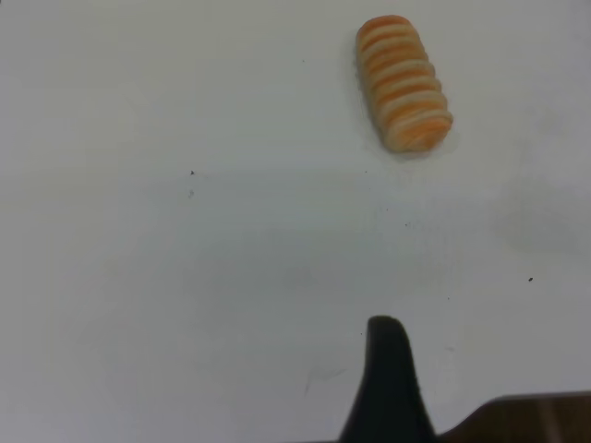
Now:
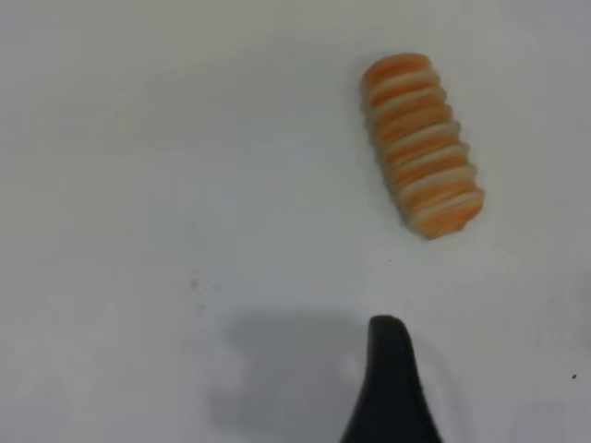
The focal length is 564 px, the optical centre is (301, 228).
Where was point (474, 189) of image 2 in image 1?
[444, 109]
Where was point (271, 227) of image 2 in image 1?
[265, 141]
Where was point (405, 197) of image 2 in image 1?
[384, 115]
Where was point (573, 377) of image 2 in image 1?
[530, 279]
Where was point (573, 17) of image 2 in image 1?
[533, 18]
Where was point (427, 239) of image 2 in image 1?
[402, 159]
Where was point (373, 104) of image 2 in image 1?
[363, 50]
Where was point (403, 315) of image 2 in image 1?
[376, 217]
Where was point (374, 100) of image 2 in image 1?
[363, 47]
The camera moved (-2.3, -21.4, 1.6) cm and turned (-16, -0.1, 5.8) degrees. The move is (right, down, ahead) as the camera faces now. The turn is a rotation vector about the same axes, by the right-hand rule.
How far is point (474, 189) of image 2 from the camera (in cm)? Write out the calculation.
Same point in image 1: (444, 109)
Lens distortion: small
Corrected for the turn = (444, 109) rotated by (16, 0.1, -5.8) degrees = (438, -87)
Shift in y = -87 - 189 = -276 px
Pixels from centre = -87 - 228 = -315 px
Depth = (focal length × move down - pixels from centre × move ahead) / shift = (564 × (-21.4) - (-315) × 1.6) / (-276) = (-12069.6 - (-504)) / (-276) = -11565.6 / (-276) = 41.9 cm
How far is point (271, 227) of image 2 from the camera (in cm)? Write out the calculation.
Same point in image 1: (265, 141)
Lens distortion: small
Corrected for the turn = (265, 141) rotated by (16, 0.1, -5.8) degrees = (245, -27)
Shift in y = -27 - 227 = -254 px
Pixels from centre = -27 - 228 = -255 px
Depth = (focal length × move down - pixels from centre × move ahead) / shift = (564 × (-21.4) - (-255) × 1.6) / (-254) = (-12069.6 - (-408)) / (-254) = -11661.6 / (-254) = 45.9 cm
